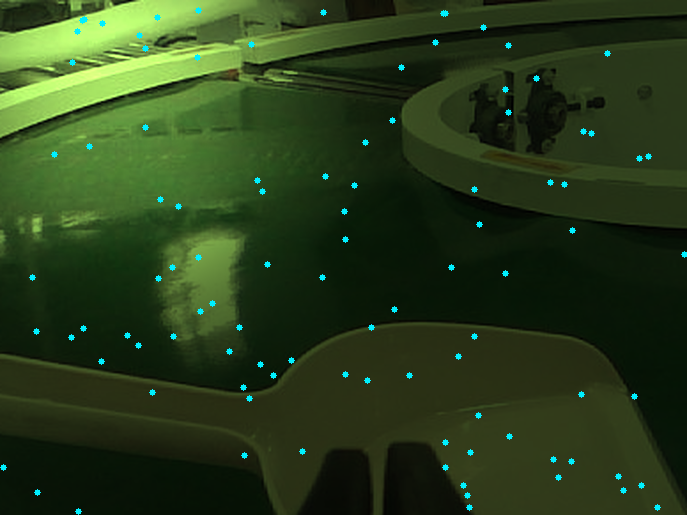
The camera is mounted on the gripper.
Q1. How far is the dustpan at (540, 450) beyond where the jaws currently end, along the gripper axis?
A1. 243 mm

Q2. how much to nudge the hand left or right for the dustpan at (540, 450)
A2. 81 mm to the right

